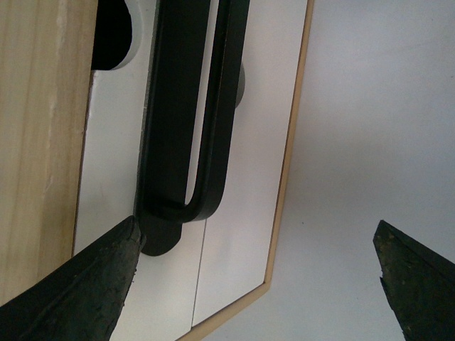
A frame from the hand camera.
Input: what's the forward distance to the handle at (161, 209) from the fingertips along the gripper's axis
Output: 1.1 in
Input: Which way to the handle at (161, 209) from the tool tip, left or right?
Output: left
